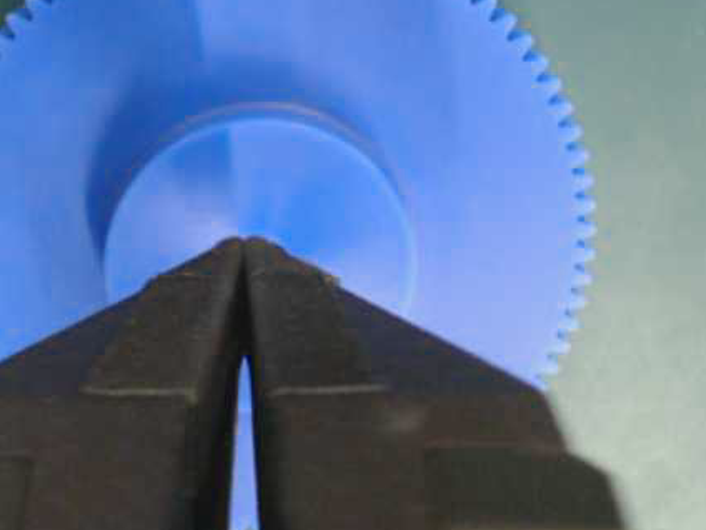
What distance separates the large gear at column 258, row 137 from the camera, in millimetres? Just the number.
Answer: 184
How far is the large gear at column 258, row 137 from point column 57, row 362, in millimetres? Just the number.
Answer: 85
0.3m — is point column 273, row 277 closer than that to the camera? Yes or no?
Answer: yes
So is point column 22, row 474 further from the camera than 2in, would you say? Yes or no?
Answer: yes
